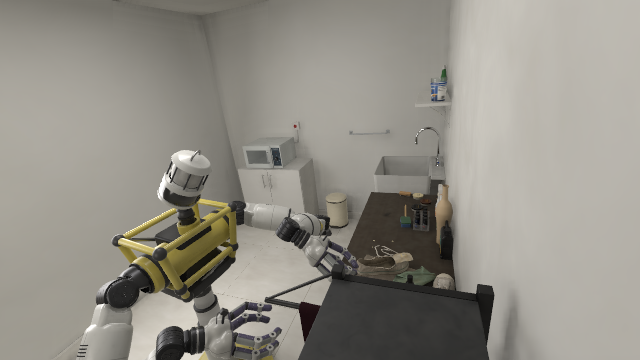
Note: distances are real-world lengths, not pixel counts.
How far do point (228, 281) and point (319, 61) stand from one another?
239.8 cm

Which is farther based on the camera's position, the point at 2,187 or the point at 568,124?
the point at 2,187

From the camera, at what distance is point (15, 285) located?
1820 millimetres

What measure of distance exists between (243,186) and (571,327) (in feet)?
10.948

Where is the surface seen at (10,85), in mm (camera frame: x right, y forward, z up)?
(-1937, 1771, 591)

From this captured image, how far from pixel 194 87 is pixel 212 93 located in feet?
0.933

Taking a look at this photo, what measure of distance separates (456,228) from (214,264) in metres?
1.246

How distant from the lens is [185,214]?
1.316 meters

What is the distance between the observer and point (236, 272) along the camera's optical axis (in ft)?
9.298

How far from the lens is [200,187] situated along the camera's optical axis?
50.87 inches

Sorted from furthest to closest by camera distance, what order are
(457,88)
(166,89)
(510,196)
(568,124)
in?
(166,89) > (457,88) > (510,196) > (568,124)

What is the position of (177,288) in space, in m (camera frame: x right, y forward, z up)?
(-0.634, 1.258, -0.482)

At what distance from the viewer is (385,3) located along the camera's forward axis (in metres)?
2.571

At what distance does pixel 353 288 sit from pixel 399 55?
103.56 inches

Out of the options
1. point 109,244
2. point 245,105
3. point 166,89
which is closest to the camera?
point 109,244

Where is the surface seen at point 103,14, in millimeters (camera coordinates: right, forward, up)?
(-1730, 2261, 1323)

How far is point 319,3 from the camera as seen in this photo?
2754mm

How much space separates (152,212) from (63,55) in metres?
1.408

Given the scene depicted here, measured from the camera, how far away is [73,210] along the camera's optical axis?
2.108m

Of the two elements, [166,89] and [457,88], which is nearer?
[457,88]

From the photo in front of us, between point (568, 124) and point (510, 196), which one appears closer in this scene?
point (568, 124)

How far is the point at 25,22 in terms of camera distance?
5.995ft

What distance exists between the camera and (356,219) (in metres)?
3.537
